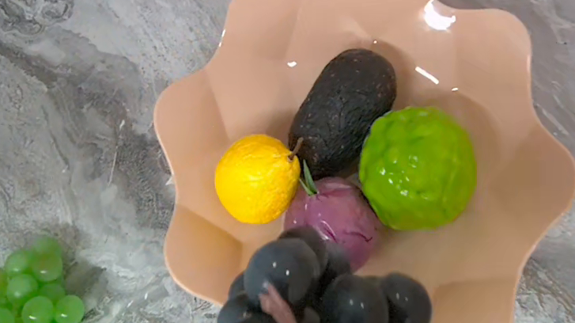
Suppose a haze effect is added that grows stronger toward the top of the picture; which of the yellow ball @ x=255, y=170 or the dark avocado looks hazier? the dark avocado
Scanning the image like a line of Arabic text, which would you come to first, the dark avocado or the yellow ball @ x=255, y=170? the dark avocado
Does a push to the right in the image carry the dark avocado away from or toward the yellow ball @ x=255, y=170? away from
